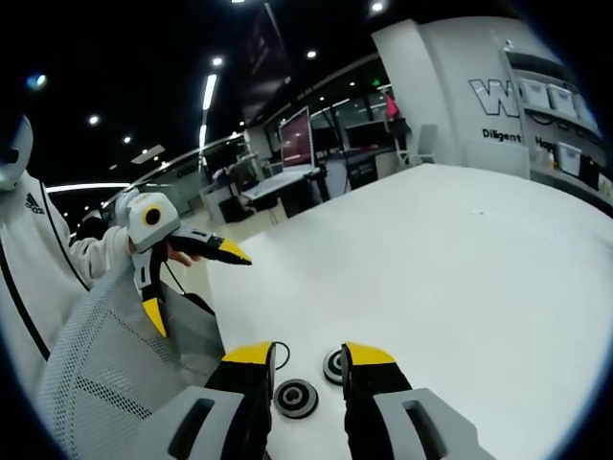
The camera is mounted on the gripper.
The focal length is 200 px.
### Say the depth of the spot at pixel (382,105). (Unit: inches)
105.1 in

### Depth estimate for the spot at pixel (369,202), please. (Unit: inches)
23.3 in

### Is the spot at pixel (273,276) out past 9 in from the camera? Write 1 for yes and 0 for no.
1

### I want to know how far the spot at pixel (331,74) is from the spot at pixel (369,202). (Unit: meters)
3.699 m

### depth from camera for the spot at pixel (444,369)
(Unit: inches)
5.5 in

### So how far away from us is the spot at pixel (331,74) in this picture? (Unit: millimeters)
2735 mm

